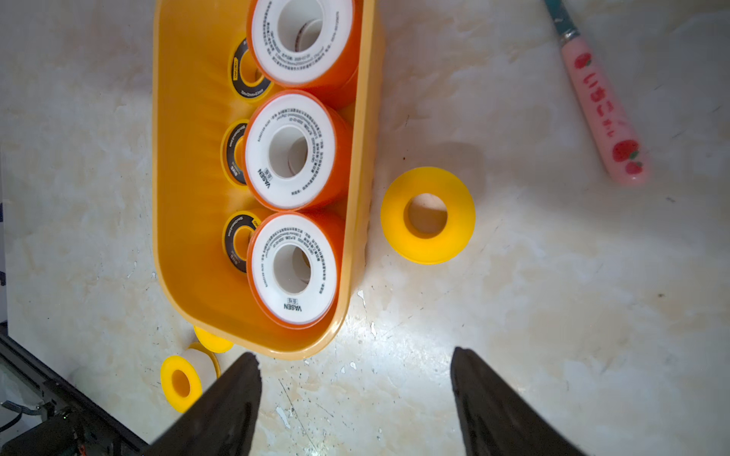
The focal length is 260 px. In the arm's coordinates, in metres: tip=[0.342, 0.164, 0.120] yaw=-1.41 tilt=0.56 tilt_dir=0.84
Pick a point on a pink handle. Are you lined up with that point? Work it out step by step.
Pink handle: at (627, 160)
Going straight down, the gripper lands at: (411, 287)
Offset right in the picture ≈ 0.116 m
Offset up in the picture ≈ 0.079 m
Picture right, in the arm's axes = (cos(yaw), sin(yaw)) = (cos(-1.41), sin(-1.41)) = (0.160, -0.987)
Picture up, in the arm's axes = (-sin(yaw), cos(yaw)) = (0.987, 0.160)
Move = offset right · picture right + offset up · picture up = 0.116 · (0.160, -0.987) + 0.079 · (0.987, 0.160) = (0.097, -0.102) m
Target = tip + move = (0.342, 0.164) + (0.097, -0.102) = (0.439, 0.062) m
Distance to move = √(0.097² + (-0.102)²) = 0.141 m
Lined up (within 0.02 m)? 0.141 ≥ 0.02, so no
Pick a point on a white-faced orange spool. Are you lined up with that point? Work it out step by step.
White-faced orange spool: at (297, 140)
Going straight down, the gripper lands at: (411, 287)
Offset right in the picture ≈ -0.070 m
Offset up in the picture ≈ 0.099 m
Picture right, in the arm's axes = (cos(yaw), sin(yaw)) = (cos(-1.41), sin(-1.41)) = (0.160, -0.987)
Picture up, in the arm's axes = (-sin(yaw), cos(yaw)) = (0.987, 0.160)
Move = offset right · picture right + offset up · picture up = -0.070 · (0.160, -0.987) + 0.099 · (0.987, 0.160) = (0.087, 0.085) m
Target = tip + move = (0.342, 0.164) + (0.087, 0.085) = (0.429, 0.249) m
Distance to move = √(0.087² + 0.085²) = 0.122 m
Lined up (within 0.02 m)? 0.122 ≥ 0.02, so no
